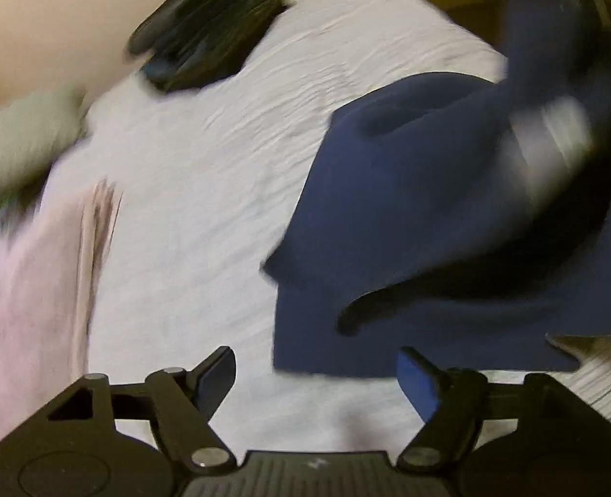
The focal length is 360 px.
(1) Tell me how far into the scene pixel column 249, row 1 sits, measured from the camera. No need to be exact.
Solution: Along the camera's viewing axis, pixel column 249, row 1 is 66cm out.
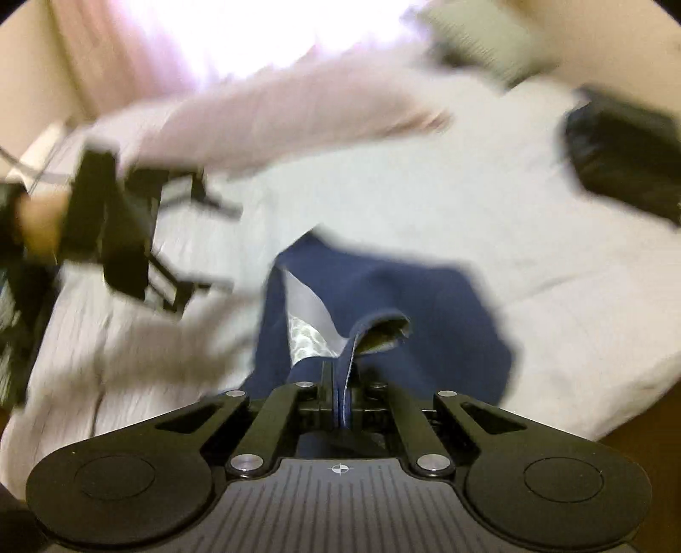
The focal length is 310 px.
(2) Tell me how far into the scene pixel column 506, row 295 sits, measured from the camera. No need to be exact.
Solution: Along the camera's viewing axis, pixel column 506, row 295 is 36cm out.
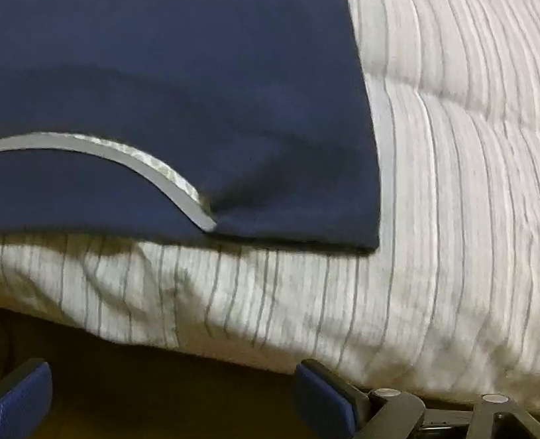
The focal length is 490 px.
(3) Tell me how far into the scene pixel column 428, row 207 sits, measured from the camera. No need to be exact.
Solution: Along the camera's viewing axis, pixel column 428, row 207 is 32cm out.
